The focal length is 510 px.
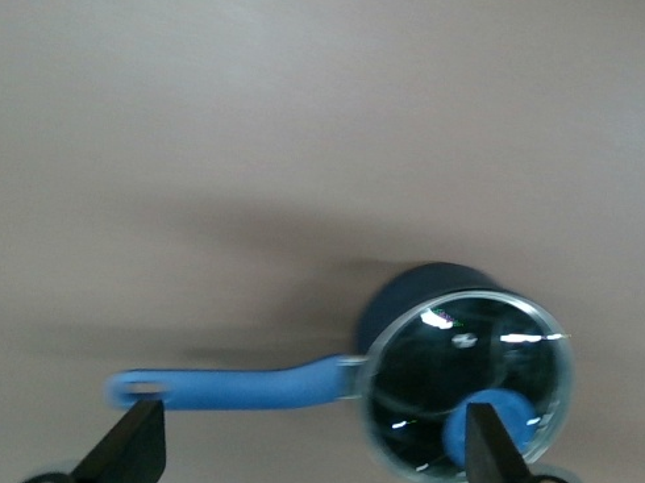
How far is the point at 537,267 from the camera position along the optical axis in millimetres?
465

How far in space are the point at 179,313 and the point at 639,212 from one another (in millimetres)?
429

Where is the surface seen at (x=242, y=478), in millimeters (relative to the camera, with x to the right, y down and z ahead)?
(-74, 223, 493)

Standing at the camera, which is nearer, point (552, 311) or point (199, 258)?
point (199, 258)

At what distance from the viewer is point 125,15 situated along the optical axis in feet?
1.285

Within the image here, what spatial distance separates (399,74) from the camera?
41.6cm

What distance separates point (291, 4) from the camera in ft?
1.306

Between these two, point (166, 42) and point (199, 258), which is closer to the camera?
point (166, 42)

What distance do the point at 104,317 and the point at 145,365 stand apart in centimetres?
5.5

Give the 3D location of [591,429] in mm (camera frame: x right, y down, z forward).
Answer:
(274, 191, 511)

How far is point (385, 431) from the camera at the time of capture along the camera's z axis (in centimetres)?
39.4

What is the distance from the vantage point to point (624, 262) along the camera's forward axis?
18.53 inches

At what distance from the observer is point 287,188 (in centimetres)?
43.2

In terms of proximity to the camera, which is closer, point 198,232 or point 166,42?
point 166,42

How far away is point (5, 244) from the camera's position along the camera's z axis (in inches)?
16.79

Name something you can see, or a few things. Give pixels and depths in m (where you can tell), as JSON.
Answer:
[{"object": "pot", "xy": [413, 291], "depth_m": 0.409}, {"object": "handle", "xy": [228, 387], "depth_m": 0.363}, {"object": "lid", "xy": [508, 352]}]

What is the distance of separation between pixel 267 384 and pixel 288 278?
107 millimetres

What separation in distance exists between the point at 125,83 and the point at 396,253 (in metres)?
0.264
